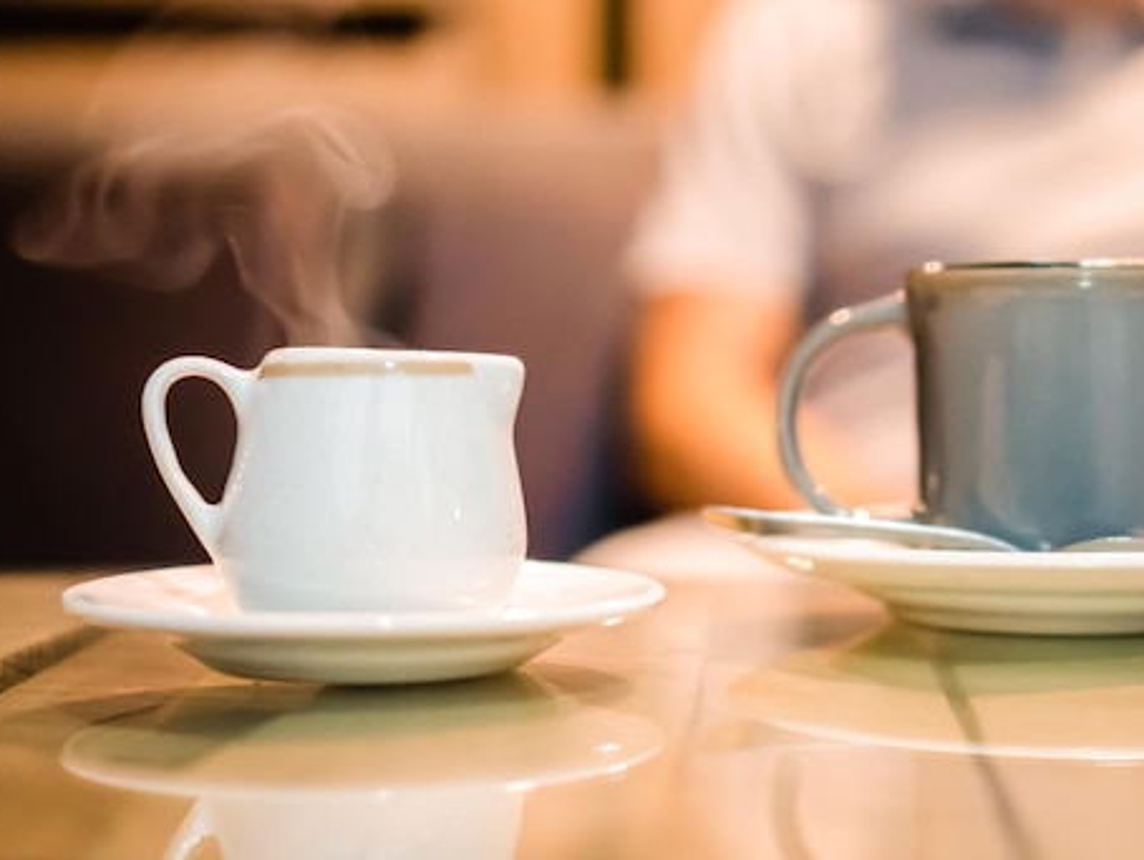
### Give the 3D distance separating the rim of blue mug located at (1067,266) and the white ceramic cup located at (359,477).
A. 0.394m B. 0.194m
B. 0.194m

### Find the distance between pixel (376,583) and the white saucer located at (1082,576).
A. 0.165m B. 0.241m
A. 0.165m

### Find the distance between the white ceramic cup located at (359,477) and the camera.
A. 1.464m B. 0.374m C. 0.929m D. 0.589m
D. 0.589m

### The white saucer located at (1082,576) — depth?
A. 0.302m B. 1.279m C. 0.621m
C. 0.621m

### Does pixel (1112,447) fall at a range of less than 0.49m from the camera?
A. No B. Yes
A. No

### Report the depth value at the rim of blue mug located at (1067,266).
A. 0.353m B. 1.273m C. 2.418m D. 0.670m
D. 0.670m

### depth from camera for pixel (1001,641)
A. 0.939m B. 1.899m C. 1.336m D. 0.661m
D. 0.661m

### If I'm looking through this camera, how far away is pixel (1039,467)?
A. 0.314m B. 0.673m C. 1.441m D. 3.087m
B. 0.673m

